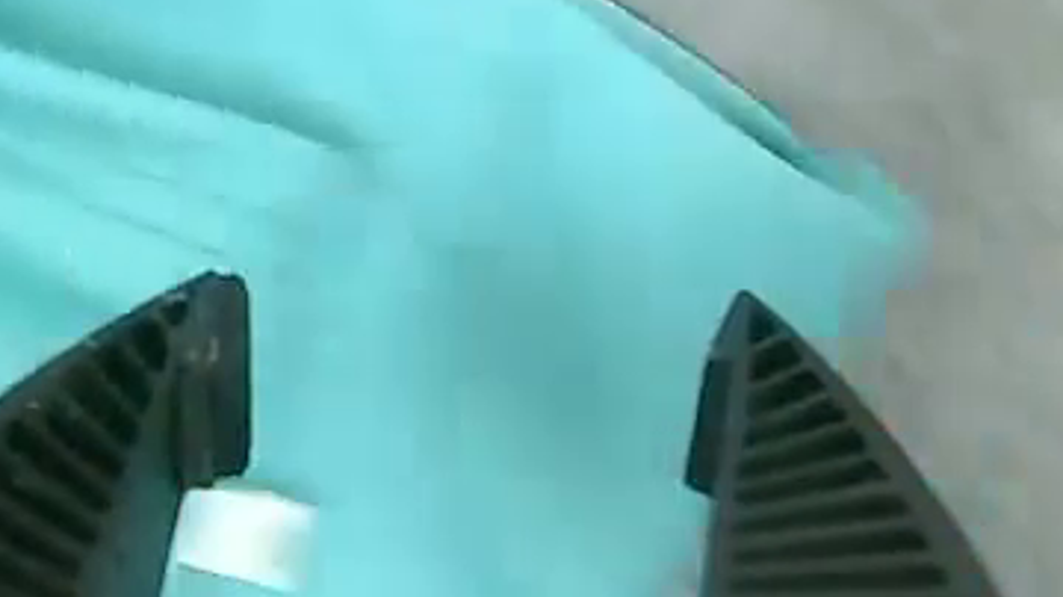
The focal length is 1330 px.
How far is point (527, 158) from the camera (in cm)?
21.4
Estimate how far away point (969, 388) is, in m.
0.224
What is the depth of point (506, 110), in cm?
21.4
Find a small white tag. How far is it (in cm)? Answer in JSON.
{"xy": [249, 536], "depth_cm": 20.9}
